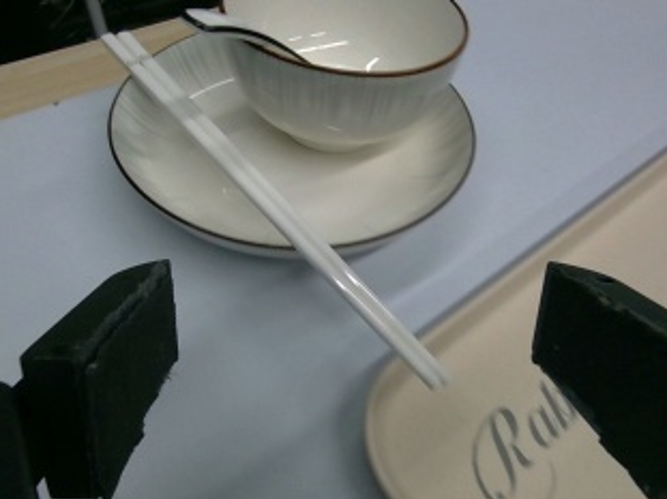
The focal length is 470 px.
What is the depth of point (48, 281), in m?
0.205
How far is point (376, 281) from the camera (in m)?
0.216
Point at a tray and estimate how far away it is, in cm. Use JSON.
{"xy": [483, 446], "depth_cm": 17.1}
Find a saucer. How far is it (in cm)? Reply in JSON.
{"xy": [367, 191], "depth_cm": 23.8}
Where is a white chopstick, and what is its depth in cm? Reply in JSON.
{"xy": [159, 84], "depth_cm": 23.1}
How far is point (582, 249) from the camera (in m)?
0.232
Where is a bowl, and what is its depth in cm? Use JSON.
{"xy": [380, 48], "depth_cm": 25.6}
